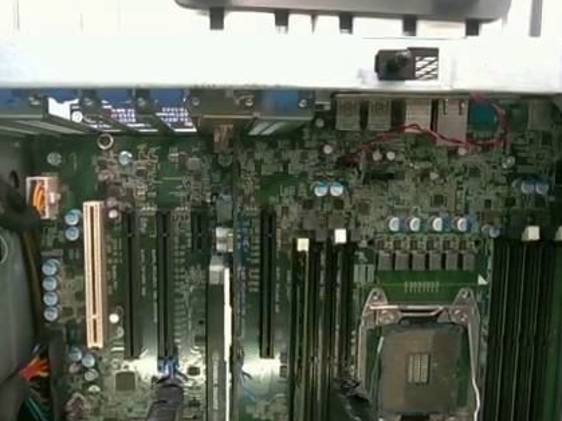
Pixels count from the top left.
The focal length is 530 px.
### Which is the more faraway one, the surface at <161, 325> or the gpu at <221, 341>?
The surface at <161, 325>

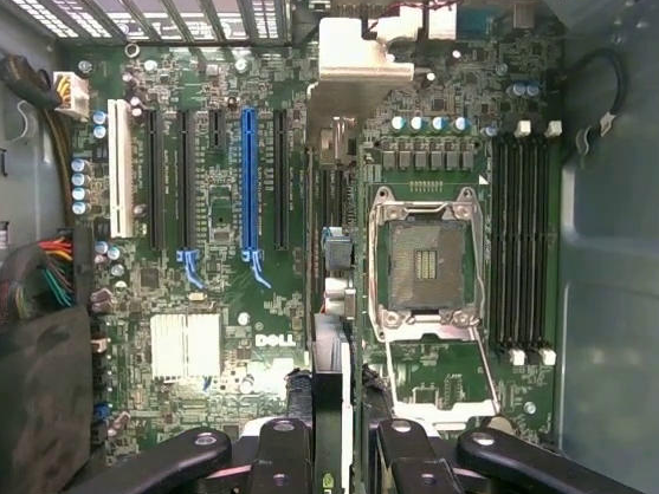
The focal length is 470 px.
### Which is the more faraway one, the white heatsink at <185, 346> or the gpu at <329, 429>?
The white heatsink

